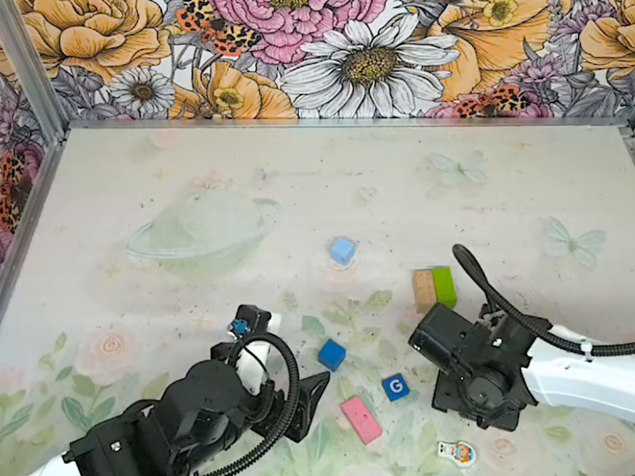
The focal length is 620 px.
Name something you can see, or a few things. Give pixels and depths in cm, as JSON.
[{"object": "pink rectangular block", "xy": [357, 413], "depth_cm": 86.0}, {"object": "dark blue cube", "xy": [331, 354], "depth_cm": 91.0}, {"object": "blue letter G block", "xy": [395, 386], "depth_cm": 88.4}]
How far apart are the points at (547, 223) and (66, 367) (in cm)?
82.1
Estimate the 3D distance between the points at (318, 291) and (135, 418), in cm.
42.8
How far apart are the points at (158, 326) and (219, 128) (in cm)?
44.9
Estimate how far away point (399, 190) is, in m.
1.140
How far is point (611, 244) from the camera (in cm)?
106.3
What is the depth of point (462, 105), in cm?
125.5
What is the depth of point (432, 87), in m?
1.222
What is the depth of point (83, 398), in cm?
88.6
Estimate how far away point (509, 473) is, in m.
0.823
